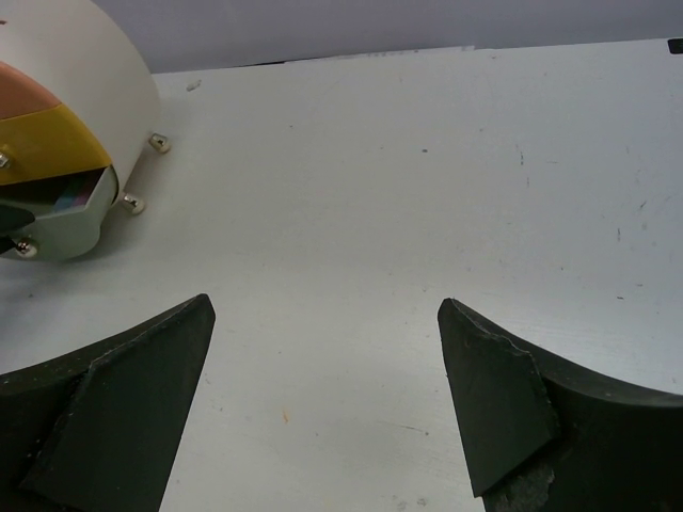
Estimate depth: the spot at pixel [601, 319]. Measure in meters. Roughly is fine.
~0.35 meters
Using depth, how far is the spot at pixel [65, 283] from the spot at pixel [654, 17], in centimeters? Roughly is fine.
~84 centimeters
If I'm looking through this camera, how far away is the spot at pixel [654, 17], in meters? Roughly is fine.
~0.54 meters
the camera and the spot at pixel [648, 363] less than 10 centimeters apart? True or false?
False
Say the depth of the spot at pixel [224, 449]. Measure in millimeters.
~359 millimeters
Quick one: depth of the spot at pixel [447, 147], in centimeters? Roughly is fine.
~50 centimeters
